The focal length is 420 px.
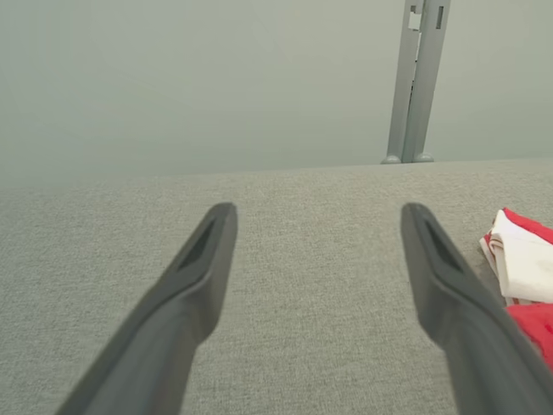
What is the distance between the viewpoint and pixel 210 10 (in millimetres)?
609

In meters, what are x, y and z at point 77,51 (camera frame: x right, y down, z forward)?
(-0.298, -0.235, 0.624)

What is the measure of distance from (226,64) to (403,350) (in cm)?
54.3

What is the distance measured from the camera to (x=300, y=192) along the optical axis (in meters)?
0.393

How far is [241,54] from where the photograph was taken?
25.46 inches

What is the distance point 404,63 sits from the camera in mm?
676

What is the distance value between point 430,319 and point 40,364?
0.230 metres

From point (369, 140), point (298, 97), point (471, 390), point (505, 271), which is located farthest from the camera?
point (369, 140)

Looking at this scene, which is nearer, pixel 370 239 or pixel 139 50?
pixel 370 239

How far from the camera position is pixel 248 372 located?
0.224 metres

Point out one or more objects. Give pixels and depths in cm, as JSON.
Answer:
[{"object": "grey post", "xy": [430, 29], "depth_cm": 65.3}]

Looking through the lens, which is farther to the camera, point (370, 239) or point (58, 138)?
point (58, 138)

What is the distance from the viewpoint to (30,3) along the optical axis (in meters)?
0.585

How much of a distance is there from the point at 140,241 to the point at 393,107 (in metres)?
0.537

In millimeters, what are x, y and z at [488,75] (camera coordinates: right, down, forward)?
(374, -233, 697)

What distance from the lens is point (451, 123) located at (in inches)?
29.19

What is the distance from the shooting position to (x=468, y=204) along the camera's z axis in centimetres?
36.2

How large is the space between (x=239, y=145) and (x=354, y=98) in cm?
21.6
